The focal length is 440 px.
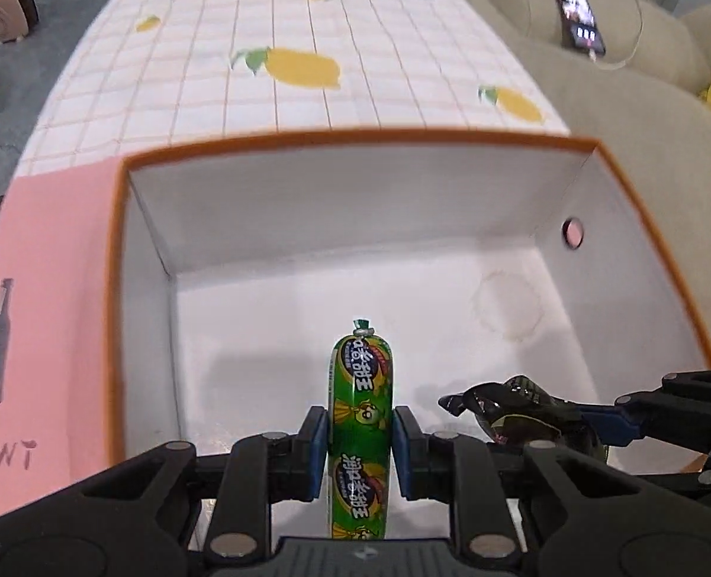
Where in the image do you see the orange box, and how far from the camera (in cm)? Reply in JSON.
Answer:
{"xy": [653, 248], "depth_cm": 22.7}

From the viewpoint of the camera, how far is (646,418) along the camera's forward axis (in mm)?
150

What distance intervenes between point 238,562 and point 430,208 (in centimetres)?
26.3

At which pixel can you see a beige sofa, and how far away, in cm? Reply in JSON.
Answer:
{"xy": [659, 112], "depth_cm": 55.6}

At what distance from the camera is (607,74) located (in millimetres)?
583

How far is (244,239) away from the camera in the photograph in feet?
0.908

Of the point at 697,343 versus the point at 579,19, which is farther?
the point at 579,19

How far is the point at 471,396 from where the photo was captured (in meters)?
0.184

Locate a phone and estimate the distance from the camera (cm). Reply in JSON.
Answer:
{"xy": [579, 20], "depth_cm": 60.3}

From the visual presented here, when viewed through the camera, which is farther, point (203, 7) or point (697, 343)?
point (203, 7)

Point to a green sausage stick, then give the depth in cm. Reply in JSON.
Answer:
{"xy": [361, 438], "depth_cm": 13.6}

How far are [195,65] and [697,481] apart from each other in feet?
1.720

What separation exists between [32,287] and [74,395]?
0.098 metres

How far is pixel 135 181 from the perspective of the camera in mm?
207

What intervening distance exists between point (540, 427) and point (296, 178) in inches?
7.01

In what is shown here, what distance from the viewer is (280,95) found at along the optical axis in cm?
40.6

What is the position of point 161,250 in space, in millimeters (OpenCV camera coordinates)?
(-123, -25, 263)

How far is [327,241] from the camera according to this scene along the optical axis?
0.300 m

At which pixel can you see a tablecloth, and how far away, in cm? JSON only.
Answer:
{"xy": [303, 94], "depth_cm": 41.1}

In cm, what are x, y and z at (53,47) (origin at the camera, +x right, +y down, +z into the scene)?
(-104.1, -85.1, 109.1)

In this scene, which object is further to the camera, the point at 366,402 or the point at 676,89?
the point at 676,89

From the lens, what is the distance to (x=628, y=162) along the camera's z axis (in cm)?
46.0
